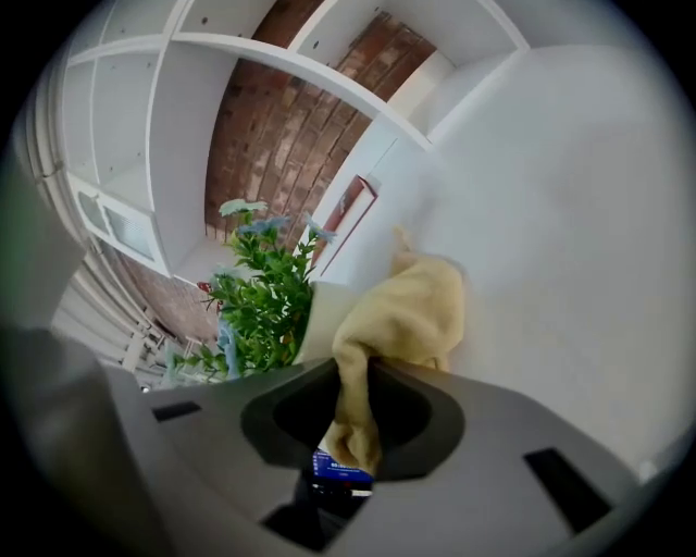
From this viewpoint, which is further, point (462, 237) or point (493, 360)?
point (462, 237)

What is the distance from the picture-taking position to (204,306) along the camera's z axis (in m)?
1.220

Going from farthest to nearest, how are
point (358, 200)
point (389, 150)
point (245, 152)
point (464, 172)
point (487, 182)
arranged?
point (245, 152) → point (389, 150) → point (358, 200) → point (464, 172) → point (487, 182)

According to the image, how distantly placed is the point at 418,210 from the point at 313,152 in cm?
47.3

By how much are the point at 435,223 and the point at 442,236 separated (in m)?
0.021

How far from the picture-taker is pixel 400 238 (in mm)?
196

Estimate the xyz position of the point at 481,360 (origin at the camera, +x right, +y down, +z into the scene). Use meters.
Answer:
(0.078, 0.050, 0.080)

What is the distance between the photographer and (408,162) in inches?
10.00

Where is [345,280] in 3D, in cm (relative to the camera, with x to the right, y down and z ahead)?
(-1.6, 0.3, 30.0)

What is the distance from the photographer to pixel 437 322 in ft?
0.365

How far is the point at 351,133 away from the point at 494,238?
21.14 inches

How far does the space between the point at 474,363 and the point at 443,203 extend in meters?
0.151

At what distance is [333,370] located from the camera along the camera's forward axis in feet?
0.297

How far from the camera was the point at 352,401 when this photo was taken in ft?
0.302

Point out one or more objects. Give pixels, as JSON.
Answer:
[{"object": "yellow cloth", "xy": [406, 312]}]

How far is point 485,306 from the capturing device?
0.090 metres

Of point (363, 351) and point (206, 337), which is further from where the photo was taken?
point (206, 337)

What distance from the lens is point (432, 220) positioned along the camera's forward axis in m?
0.161
